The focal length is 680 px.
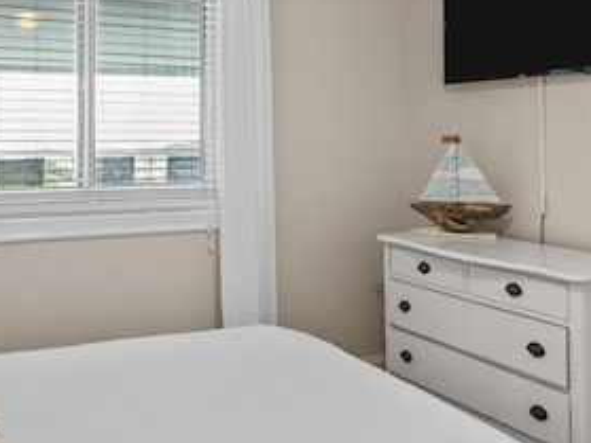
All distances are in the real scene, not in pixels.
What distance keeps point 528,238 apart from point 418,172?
0.79 metres

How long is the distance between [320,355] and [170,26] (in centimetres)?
179

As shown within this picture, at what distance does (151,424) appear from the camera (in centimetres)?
178

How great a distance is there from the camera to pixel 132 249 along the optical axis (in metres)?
3.18

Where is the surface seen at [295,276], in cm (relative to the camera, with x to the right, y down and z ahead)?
(-2, 28, 367)

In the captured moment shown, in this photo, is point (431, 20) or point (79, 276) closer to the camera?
point (79, 276)

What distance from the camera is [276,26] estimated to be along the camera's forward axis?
3475 millimetres

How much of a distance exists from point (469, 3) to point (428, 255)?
1277 millimetres

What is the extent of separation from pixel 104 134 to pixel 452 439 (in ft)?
6.76

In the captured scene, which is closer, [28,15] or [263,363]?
[263,363]

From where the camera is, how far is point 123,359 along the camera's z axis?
225 cm

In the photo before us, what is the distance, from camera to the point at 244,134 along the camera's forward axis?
3.31 meters

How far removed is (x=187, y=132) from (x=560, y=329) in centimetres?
181

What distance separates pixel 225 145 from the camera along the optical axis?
329 cm

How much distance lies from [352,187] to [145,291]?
4.27 ft

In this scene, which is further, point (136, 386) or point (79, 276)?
point (79, 276)

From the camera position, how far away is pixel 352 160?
3.82m

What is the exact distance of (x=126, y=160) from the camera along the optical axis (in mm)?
3182

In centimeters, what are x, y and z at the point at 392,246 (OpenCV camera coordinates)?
(45, 11, 340)

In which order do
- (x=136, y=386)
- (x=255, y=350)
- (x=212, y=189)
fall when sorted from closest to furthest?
(x=136, y=386), (x=255, y=350), (x=212, y=189)

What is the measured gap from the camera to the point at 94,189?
309 centimetres

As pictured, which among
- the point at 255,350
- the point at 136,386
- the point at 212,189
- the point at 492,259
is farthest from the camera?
the point at 212,189

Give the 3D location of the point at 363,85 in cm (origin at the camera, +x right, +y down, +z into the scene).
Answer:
(37, -77, 382)
